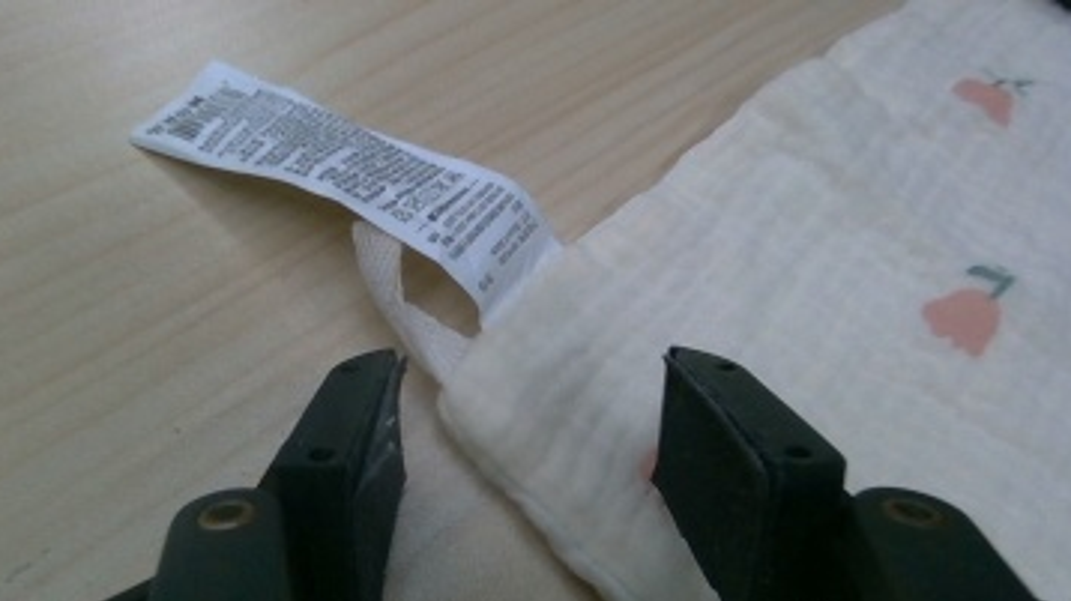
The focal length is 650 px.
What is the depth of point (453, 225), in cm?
12.7
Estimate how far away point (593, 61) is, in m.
0.169
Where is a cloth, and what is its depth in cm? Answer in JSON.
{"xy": [860, 246], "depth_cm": 15.2}
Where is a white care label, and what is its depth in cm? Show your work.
Position in the image: (243, 127)
Opposite edges: (185, 91), (534, 270)
Span in the image = √((534 − 185)² + (270 − 91)²) = 392 px
True span ≈ 8.9 cm
Distance = focal length × true span ÷ span in the image = 650 × 8.9 ÷ 392 = 14.8 cm
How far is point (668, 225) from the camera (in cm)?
14.7
